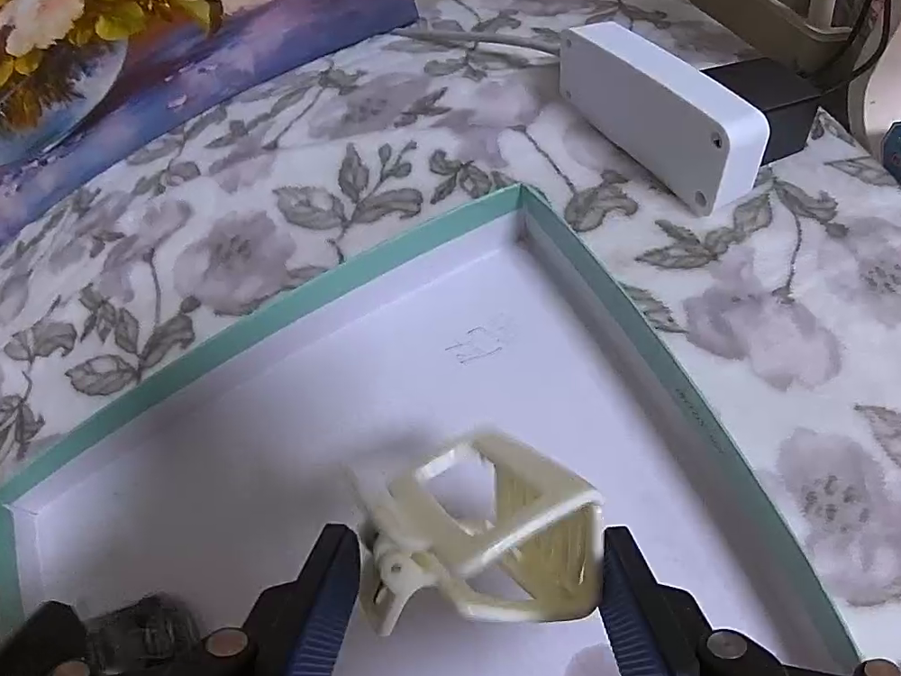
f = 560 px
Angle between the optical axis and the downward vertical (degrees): 32
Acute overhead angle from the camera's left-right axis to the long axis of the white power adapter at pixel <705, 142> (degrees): 59
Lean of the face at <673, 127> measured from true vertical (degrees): 7
